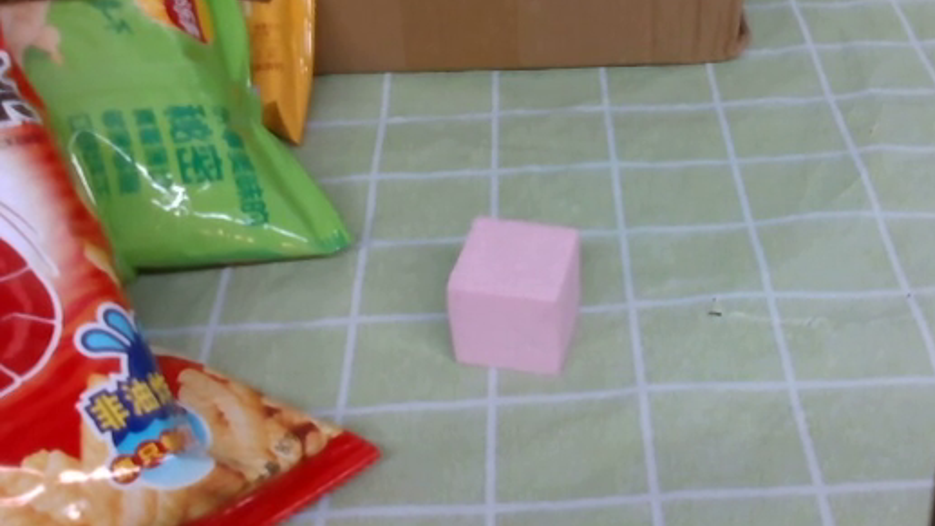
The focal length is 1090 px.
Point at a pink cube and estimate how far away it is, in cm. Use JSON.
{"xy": [516, 295], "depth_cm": 34.7}
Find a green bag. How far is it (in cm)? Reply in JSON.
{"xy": [172, 120], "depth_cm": 38.4}
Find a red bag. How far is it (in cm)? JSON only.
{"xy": [111, 447], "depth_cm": 28.1}
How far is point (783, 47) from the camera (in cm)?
53.1
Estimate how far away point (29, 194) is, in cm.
30.5
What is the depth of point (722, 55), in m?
0.513
